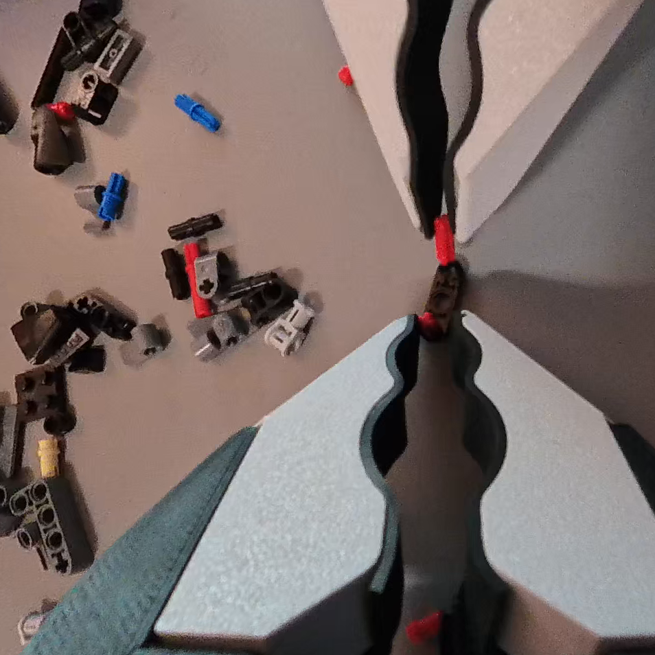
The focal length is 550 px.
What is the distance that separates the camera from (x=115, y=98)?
0.716 feet

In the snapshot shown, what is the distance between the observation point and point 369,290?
0.164 metres

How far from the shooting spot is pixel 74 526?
7.32 inches

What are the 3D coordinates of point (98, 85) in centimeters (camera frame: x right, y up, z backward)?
(-7.2, 7.9, -21.3)

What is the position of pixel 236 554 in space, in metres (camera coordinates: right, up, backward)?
(-0.011, -0.030, -0.074)

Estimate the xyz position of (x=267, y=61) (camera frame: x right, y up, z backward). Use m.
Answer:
(-0.016, 0.084, -0.195)

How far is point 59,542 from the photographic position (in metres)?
0.186

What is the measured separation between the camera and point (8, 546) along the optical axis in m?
0.200

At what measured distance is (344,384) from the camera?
106mm

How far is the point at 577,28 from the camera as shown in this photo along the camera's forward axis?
0.278ft

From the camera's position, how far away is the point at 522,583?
0.062 m

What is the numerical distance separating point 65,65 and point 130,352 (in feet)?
0.348

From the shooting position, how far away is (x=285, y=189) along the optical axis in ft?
0.599
